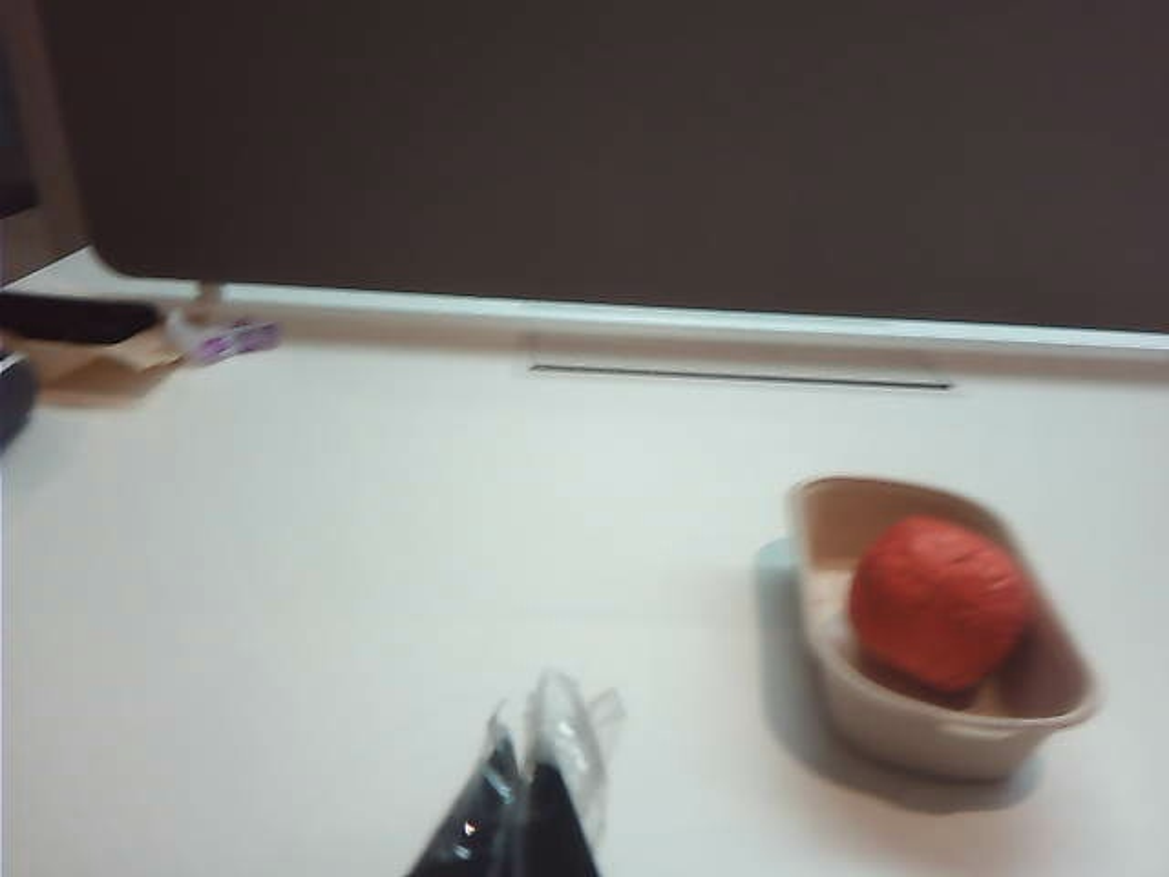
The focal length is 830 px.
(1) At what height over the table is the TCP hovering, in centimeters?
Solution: 19 centimeters
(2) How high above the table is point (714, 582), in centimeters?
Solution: 0 centimeters
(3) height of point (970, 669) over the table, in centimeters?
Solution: 3 centimeters
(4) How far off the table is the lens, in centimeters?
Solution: 27 centimeters
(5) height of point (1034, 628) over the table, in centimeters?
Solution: 4 centimeters
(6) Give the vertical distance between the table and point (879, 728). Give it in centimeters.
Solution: 3 centimeters
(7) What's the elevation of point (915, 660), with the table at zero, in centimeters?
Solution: 3 centimeters
